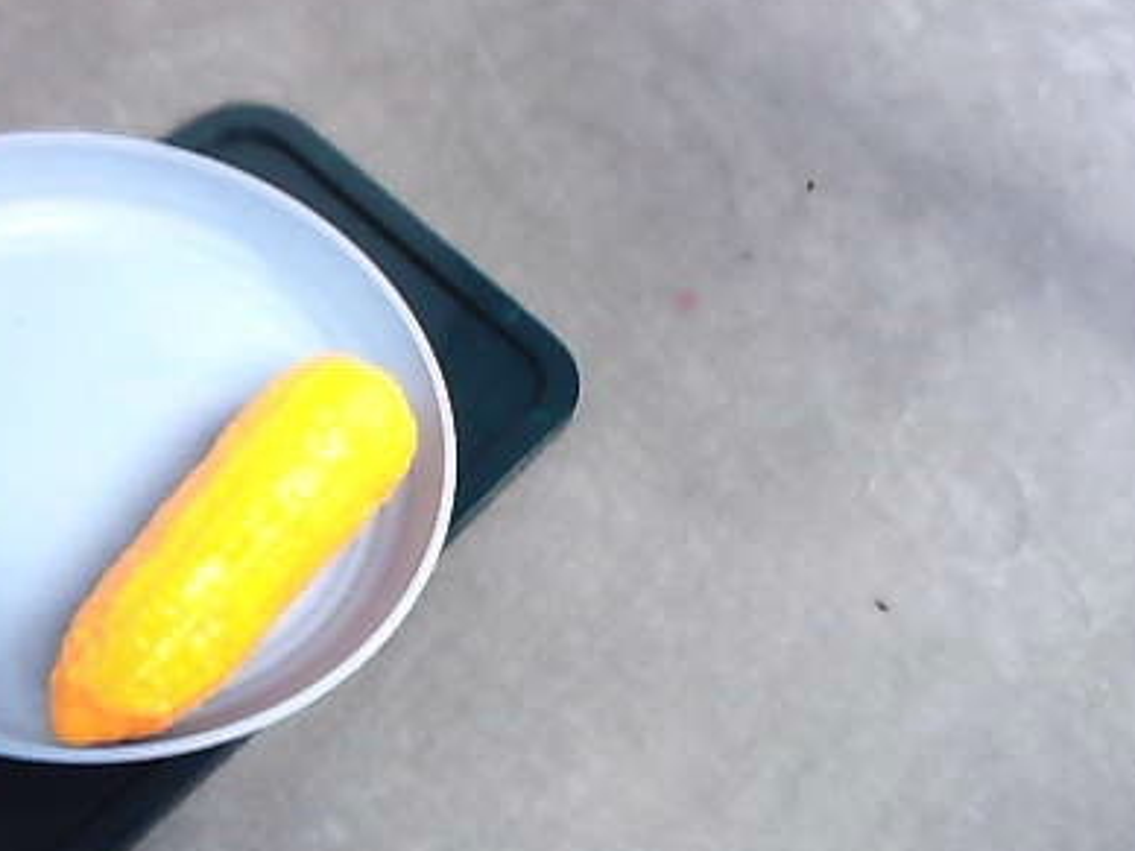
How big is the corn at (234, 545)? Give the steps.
Physical size: about 13.1 cm
Edge pixels: (65, 739), (385, 374)
Size in the image = sqrt((385 - 65)^2 + (739 - 374)^2) = 485 px
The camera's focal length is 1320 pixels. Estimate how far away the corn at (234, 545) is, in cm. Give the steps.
Depth = focal length * physical size / size in the image = 1320 * 13.1 / 485 = 35.7 cm
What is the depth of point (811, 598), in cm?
45.1
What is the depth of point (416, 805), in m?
0.38
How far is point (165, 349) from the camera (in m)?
0.41
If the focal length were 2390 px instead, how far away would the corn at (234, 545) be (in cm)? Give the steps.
Depth = focal length * physical size / size in the image = 2390 * 13.1 / 485 = 64.6 cm
